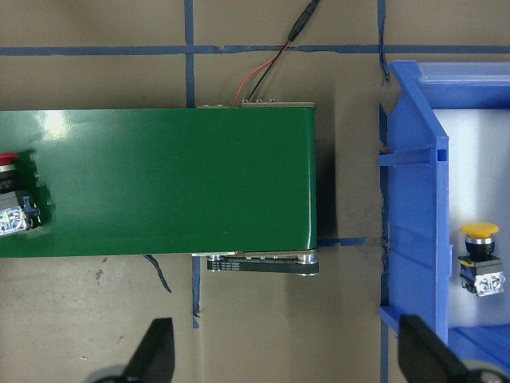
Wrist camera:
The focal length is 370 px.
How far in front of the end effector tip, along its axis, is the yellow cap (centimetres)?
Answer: 25.4 cm
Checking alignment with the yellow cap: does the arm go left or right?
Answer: Right
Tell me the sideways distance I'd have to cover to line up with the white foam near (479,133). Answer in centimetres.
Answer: Right by 25.1 cm
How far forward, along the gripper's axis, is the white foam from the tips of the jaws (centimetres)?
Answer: 29.2 cm
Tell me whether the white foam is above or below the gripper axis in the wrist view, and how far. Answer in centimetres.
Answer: Up by 9.5 cm
